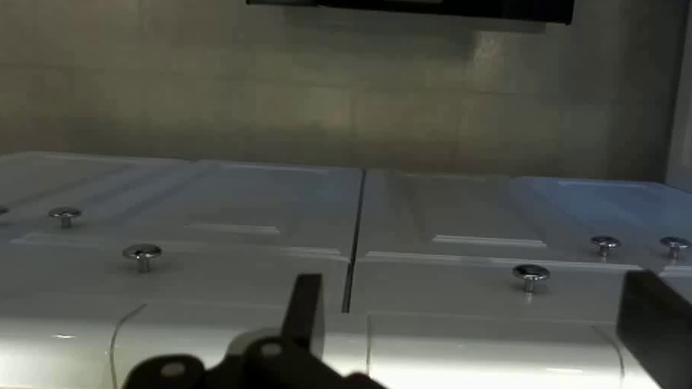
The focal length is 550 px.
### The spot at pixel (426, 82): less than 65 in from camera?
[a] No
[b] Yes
[b] Yes

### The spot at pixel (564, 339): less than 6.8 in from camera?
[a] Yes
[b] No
[b] No

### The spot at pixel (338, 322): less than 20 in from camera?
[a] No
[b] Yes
[b] Yes

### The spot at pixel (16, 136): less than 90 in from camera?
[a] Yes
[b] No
[a] Yes

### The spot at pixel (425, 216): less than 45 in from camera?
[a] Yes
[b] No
[a] Yes

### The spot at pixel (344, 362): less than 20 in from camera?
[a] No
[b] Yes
[b] Yes

